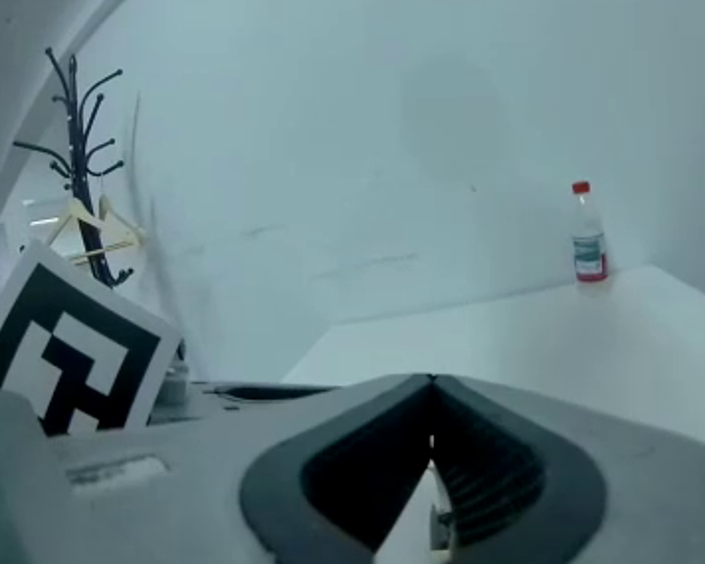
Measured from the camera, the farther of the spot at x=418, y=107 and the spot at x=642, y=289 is the spot at x=418, y=107.
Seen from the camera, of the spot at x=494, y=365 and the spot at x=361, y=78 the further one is the spot at x=361, y=78.
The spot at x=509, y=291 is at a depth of 598mm.
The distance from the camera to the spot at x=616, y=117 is 388mm.
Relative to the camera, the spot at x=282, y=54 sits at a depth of 630mm.
